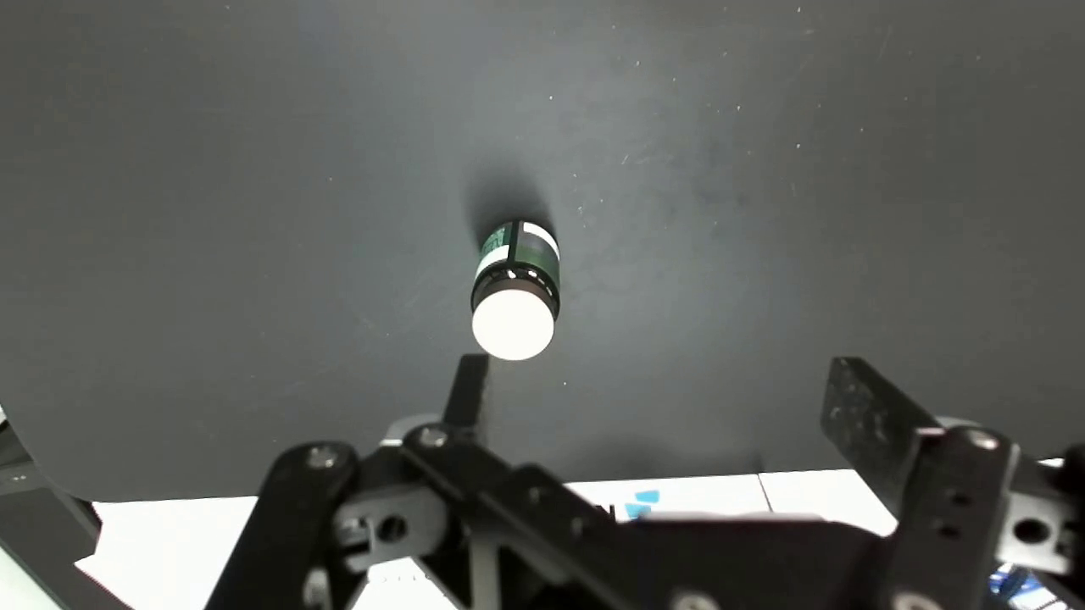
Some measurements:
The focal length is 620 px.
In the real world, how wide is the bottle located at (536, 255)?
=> 6.1 centimeters
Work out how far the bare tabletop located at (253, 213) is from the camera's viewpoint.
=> 49.9 centimeters
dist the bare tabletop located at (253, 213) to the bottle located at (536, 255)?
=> 23.7 centimeters
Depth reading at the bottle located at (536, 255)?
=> 44.9 centimeters
